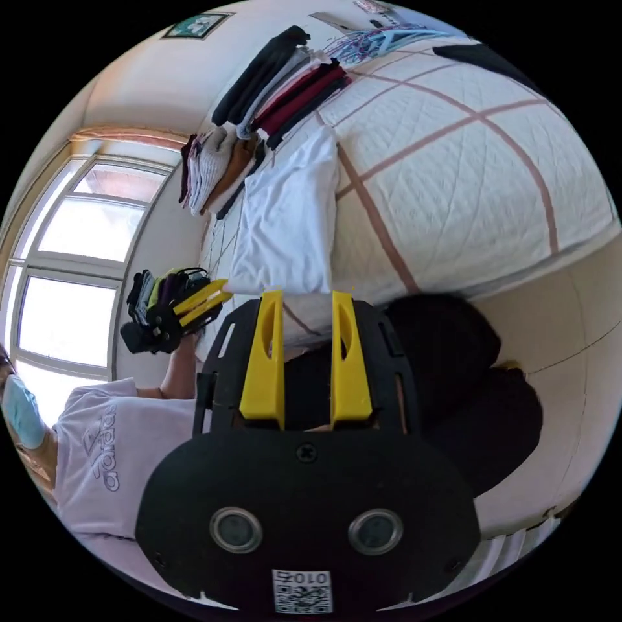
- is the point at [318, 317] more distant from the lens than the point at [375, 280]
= yes
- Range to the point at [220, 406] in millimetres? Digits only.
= 60
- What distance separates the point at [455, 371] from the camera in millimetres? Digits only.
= 148
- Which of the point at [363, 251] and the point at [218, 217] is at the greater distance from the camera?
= point at [218, 217]
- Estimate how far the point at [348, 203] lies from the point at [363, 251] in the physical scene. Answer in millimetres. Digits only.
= 73
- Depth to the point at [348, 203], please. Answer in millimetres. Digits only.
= 209
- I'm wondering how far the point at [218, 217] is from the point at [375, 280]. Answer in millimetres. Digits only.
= 898
